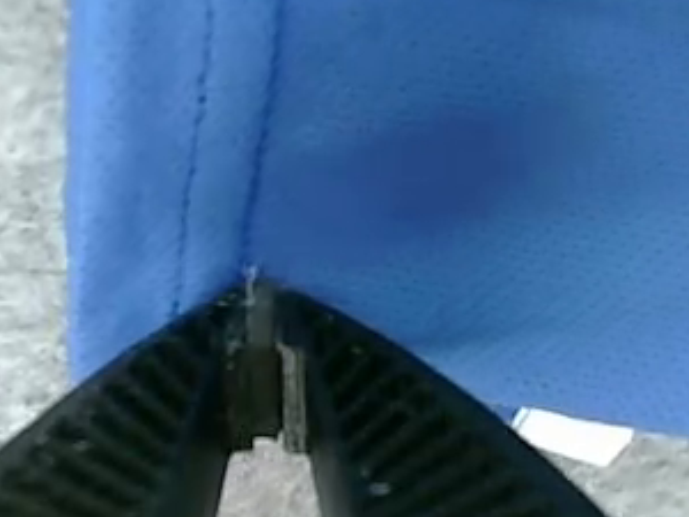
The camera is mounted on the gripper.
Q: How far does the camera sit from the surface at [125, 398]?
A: approx. 4.2 in
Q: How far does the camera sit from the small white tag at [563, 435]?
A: approx. 5.8 in
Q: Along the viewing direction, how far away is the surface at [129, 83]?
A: approx. 4.3 in
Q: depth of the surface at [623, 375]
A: approx. 5.5 in
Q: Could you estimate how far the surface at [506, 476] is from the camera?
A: approx. 3.8 in
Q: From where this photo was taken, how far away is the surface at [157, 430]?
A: approx. 4.0 in
